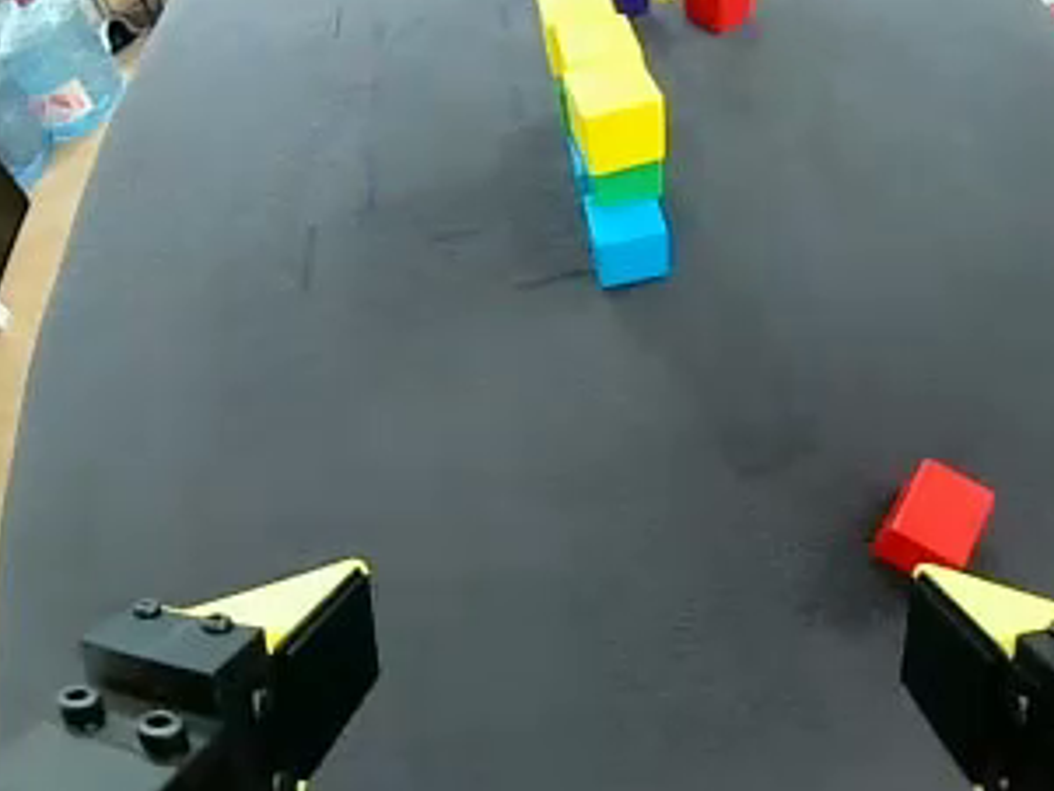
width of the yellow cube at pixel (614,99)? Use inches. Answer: 1.3
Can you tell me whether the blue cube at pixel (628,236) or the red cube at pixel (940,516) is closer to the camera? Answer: red cube
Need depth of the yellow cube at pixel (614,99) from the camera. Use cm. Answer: 26.0
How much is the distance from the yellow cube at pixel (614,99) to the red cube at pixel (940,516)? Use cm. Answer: 18.6
